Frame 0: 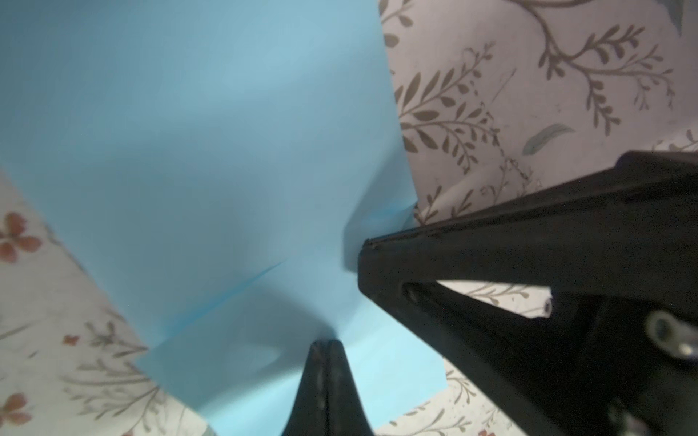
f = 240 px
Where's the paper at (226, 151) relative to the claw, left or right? Left.
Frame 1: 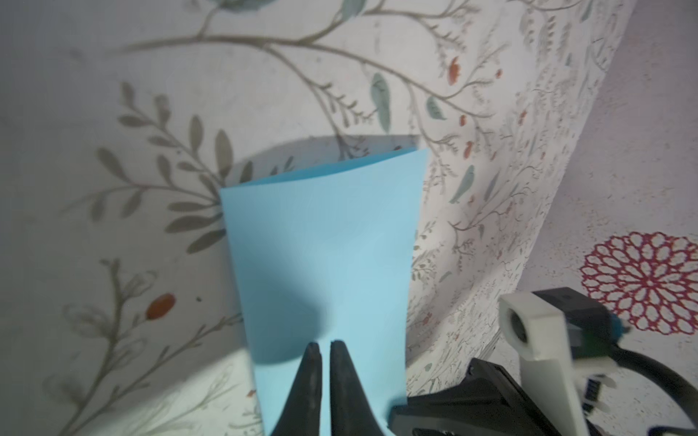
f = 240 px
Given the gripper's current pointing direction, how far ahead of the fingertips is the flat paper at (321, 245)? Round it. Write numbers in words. Two centimetres.
